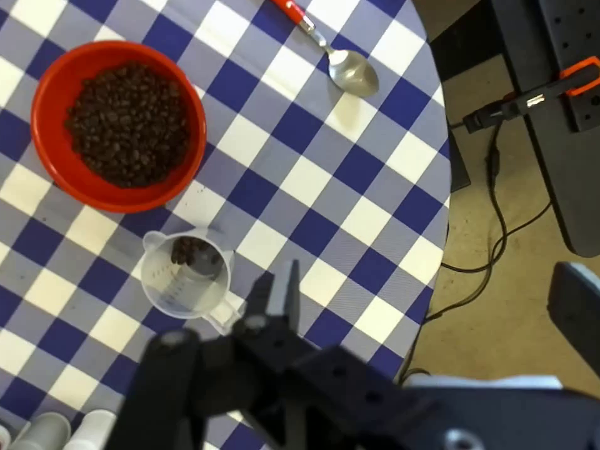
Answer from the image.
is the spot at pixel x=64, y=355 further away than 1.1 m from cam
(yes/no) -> no
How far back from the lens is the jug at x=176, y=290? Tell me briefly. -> 0.509 m.
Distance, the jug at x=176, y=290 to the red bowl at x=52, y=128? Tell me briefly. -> Estimated: 0.200 m.
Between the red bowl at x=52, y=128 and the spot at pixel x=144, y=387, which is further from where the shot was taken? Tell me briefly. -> I'd go with the red bowl at x=52, y=128.
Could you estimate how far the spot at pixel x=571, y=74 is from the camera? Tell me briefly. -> 0.442 m or so.
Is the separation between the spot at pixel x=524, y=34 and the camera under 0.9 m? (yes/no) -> yes
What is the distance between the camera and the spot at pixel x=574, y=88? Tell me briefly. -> The depth is 0.444 m.
